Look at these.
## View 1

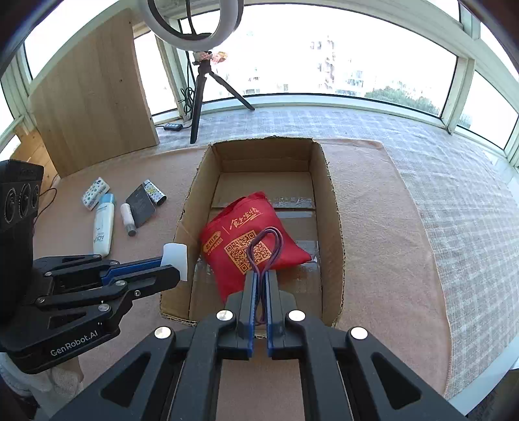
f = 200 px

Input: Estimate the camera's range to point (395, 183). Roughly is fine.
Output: It's about 30 cm away.
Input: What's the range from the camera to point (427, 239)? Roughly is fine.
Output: Its depth is about 23 cm.
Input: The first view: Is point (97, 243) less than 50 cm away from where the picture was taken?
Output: Yes
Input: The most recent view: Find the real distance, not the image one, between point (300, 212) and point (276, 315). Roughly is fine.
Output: About 21 cm, straight-line.
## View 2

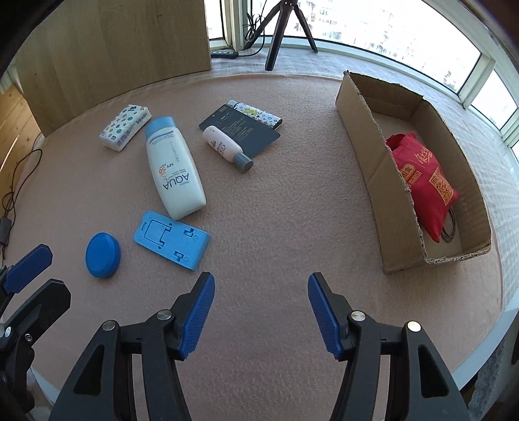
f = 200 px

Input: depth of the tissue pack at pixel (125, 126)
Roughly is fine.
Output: Maybe 21 cm.
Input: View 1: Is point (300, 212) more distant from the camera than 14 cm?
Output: Yes
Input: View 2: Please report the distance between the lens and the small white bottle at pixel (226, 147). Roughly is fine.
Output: Depth: 20 cm.
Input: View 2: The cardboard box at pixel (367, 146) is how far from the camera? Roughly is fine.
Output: Close to 18 cm.
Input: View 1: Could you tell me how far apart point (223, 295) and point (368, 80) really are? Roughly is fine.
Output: The distance is about 65 cm.
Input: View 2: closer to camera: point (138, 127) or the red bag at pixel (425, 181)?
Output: The nearer one is the red bag at pixel (425, 181).
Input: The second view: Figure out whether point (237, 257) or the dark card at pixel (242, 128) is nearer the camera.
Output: Point (237, 257) is closer to the camera.
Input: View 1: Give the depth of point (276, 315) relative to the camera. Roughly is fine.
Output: Maybe 8 cm.
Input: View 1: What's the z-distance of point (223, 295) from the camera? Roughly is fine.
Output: Roughly 19 cm.
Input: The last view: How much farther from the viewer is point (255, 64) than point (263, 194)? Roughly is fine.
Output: Estimated 11 cm.
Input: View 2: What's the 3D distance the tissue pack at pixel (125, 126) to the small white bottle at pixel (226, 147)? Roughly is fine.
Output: It comes to 16 cm.
